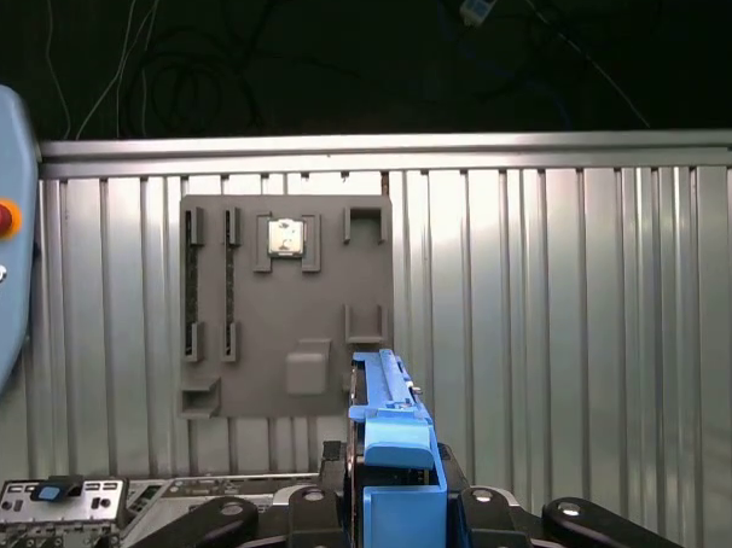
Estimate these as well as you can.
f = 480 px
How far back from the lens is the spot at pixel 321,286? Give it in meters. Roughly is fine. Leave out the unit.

0.47

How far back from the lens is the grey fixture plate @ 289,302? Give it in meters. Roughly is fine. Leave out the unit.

0.46

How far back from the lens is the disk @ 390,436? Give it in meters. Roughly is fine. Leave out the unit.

0.12

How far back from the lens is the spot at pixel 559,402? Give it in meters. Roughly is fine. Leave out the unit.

0.48

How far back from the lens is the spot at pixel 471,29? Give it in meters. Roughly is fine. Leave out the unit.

1.32

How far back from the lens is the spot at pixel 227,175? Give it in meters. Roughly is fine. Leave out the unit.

0.47

